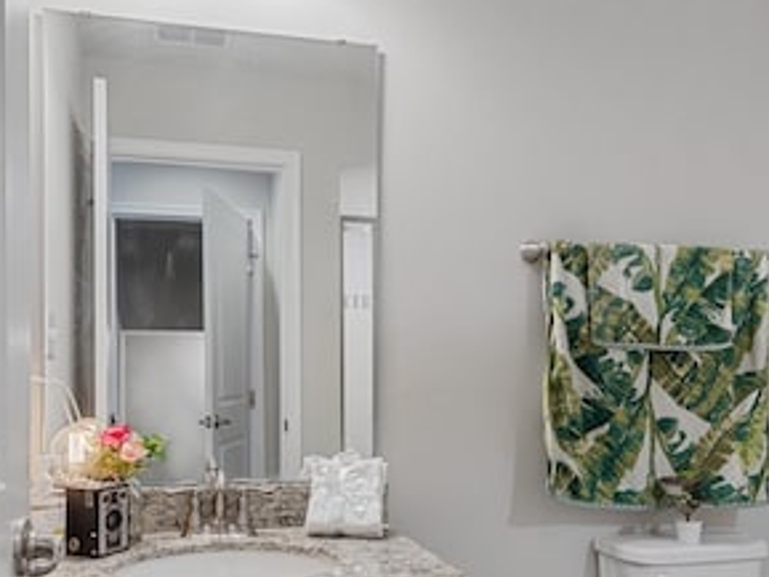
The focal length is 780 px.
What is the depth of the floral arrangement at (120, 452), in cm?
159.0
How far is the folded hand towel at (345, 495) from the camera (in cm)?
173.2
